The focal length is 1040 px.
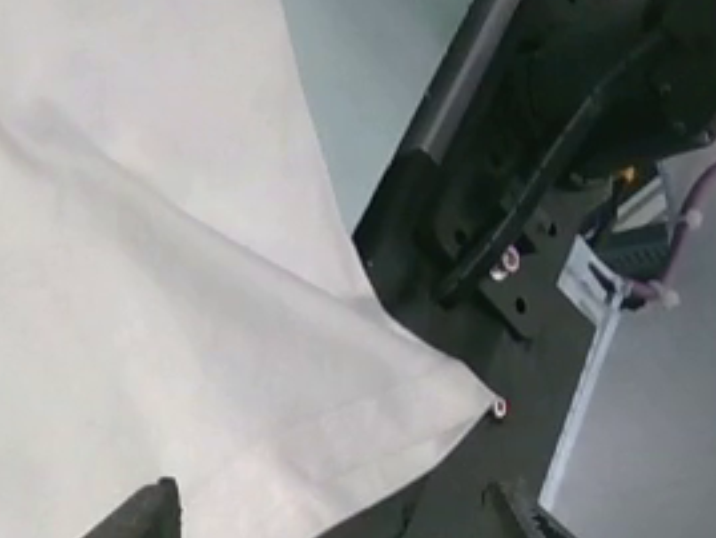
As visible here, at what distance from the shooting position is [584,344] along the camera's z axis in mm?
440

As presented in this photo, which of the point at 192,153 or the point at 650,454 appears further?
the point at 650,454

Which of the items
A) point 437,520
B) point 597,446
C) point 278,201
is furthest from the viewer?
point 597,446

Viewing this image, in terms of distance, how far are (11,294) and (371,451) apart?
0.398 feet

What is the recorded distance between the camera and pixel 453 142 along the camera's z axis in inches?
15.71

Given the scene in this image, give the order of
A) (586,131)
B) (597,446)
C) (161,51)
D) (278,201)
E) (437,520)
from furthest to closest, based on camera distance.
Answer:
(597,446) → (586,131) → (437,520) → (278,201) → (161,51)

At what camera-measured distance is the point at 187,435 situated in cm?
29.9

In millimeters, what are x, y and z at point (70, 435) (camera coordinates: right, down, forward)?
(-78, 45, 276)

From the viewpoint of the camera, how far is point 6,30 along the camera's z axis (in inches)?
11.14

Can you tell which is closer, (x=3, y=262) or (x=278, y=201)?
(x=3, y=262)

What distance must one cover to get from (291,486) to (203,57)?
0.438ft

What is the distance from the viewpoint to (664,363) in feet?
1.584

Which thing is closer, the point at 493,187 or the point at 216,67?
the point at 216,67

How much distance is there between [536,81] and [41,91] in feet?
0.651

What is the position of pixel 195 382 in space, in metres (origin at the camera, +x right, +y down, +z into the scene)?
(-0.048, 0.033, 0.303)

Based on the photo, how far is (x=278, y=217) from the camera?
33.4 cm

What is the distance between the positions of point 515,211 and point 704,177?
0.579 feet

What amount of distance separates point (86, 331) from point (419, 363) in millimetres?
106

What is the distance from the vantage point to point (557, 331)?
42.9cm

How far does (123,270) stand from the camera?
29.3 cm

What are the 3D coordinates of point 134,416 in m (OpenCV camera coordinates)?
(-0.063, 0.042, 0.289)

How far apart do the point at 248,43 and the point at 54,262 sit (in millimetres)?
97

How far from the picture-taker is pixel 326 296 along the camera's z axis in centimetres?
32.0
